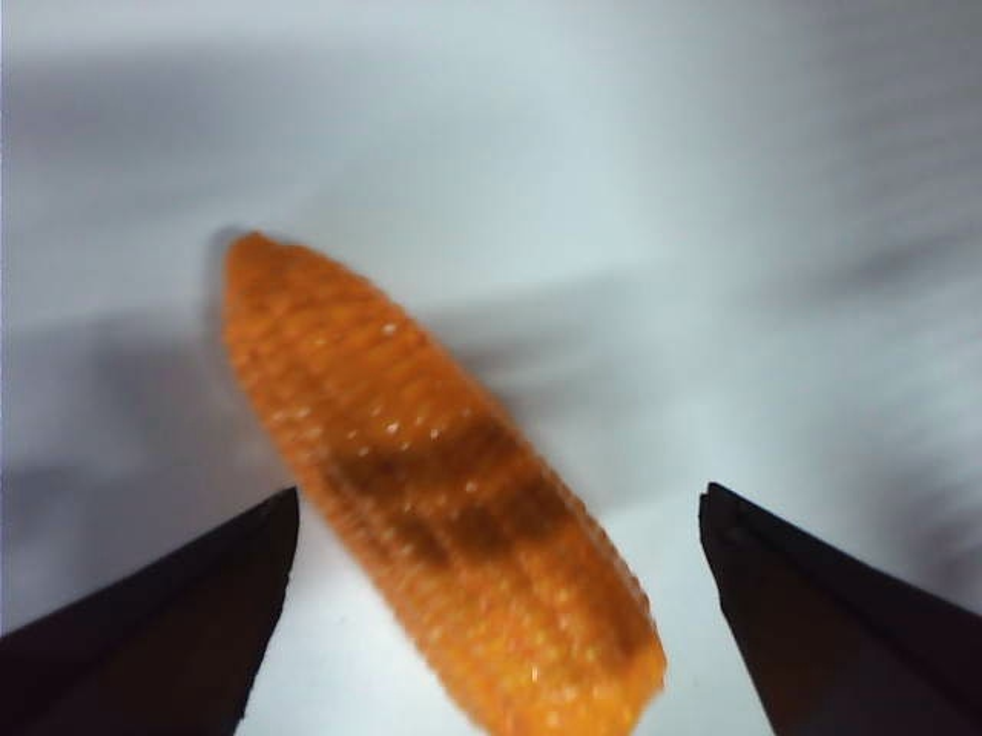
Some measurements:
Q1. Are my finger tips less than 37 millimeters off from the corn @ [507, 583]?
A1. yes

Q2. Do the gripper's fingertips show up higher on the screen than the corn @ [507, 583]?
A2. yes

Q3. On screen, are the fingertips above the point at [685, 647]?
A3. yes

